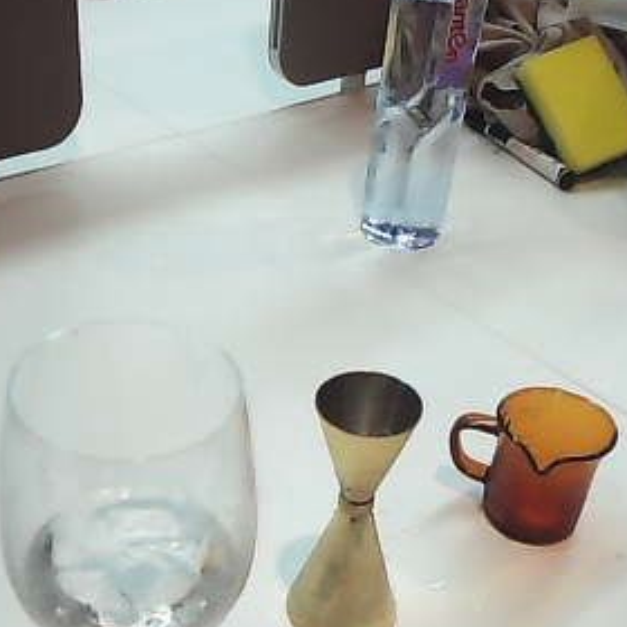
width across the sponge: 7 cm
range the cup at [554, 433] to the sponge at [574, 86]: 44 cm
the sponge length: 10 cm
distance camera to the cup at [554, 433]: 52 cm
